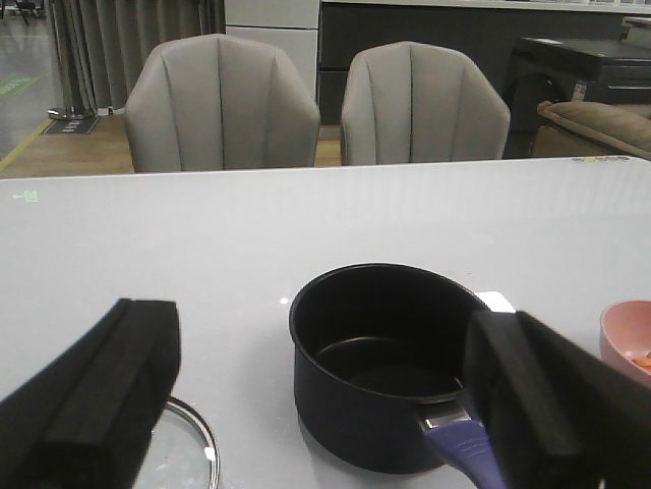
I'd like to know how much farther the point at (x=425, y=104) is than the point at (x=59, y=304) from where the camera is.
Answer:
approx. 0.856 m
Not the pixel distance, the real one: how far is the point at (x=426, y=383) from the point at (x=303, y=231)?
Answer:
approx. 0.316 m
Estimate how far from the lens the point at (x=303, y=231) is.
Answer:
approx. 0.709 m
